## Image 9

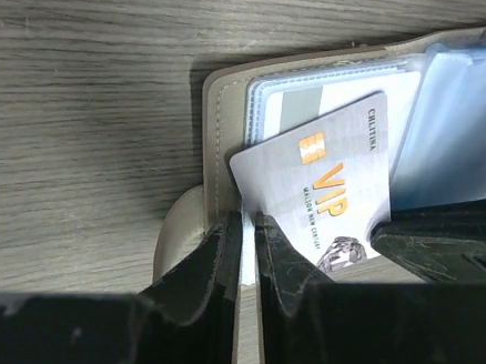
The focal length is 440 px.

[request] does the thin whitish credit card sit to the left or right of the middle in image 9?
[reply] right
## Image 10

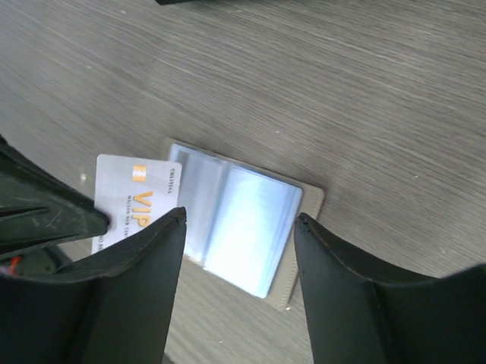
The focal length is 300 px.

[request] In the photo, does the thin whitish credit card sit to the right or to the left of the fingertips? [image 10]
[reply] left
